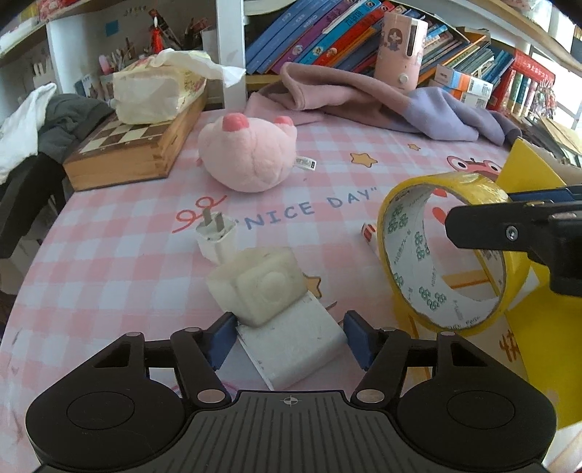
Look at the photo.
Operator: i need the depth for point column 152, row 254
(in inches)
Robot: Approximately 8.3 in.
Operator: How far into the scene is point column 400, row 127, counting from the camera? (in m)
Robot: 0.382 m from the camera.
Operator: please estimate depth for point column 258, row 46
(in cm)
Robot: It's roughly 41.0 cm from the lens.
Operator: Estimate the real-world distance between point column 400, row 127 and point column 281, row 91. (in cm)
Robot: 19.8 cm
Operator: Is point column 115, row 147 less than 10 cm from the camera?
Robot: No.
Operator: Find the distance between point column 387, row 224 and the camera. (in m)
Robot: Approximately 0.155 m.
